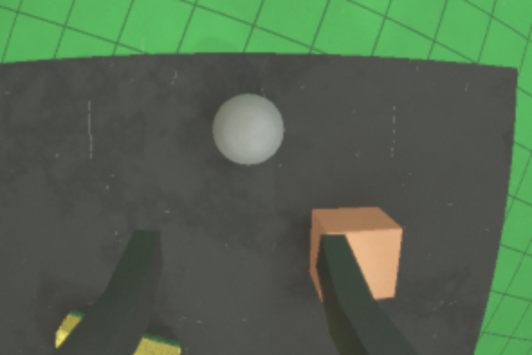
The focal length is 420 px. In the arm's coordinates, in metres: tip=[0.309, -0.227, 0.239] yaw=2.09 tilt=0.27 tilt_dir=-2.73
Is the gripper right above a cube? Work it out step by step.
Cube: at (366, 244)
Spot straight below the gripper: (234, 159)
Error right in the image ≈ 0.074 m
Error up in the image ≈ -0.039 m
Image right, in the arm's axes = (cos(yaw), sin(yaw)) = (cos(2.09), sin(2.09)) = (-0.496, 0.868)
Image up, in the arm's axes = (-sin(yaw), cos(yaw)) = (-0.868, -0.496)
Move = error right × image right + error up × image up = 0.074 × (-0.496, 0.868) + (-0.039) × (-0.868, -0.496) = (-0.003, 0.084) m
New position = tip + move = (0.309, -0.227) + (-0.003, 0.084) = (0.306, -0.143) m
Length of the move = √((-0.003)² + 0.084²) = 0.084 m
Lined up (within 0.02 m)? 0.084 ≥ 0.02, so no
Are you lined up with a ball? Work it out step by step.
Ball: at (247, 128)
Spot straight below the gripper: (234, 159)
Error right in the image ≈ 0.007 m
Error up in the image ≈ 0.024 m
Image right, in the arm's axes = (cos(yaw), sin(yaw)) = (cos(2.09), sin(2.09)) = (-0.496, 0.868)
Image up, in the arm's axes = (-sin(yaw), cos(yaw)) = (-0.868, -0.496)
Move = error right × image right + error up × image up = 0.007 × (-0.496, 0.868) + 0.024 × (-0.868, -0.496) = (-0.024, -0.006) m
New position = tip + move = (0.309, -0.227) + (-0.024, -0.006) = (0.285, -0.233) m
Length of the move = √((-0.024)² + (-0.006)²) = 0.025 m
Lined up (within 0.02 m)? 0.025 ≥ 0.02, so no
